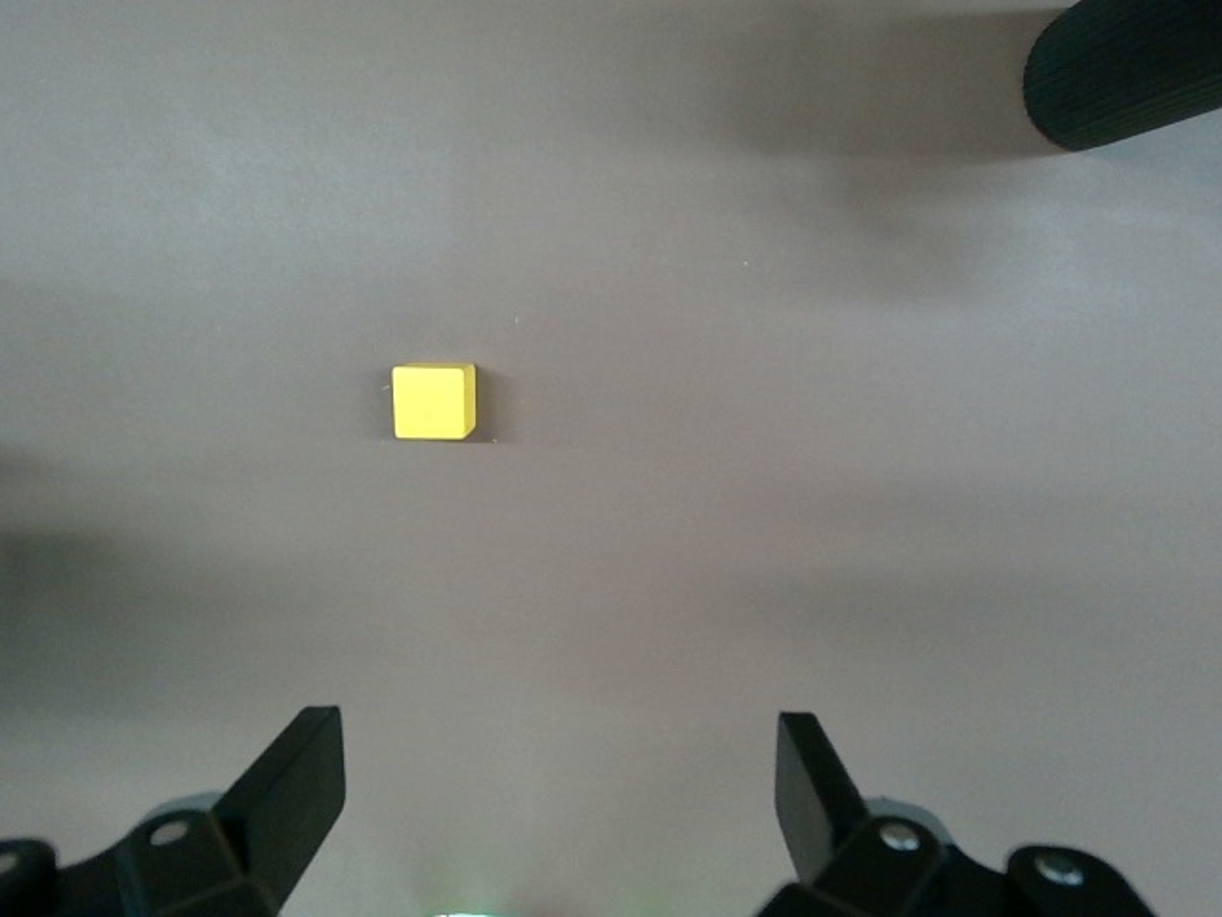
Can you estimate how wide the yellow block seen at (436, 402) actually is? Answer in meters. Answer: Looks like 0.059m.
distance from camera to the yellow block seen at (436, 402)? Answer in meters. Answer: Close to 0.507m.
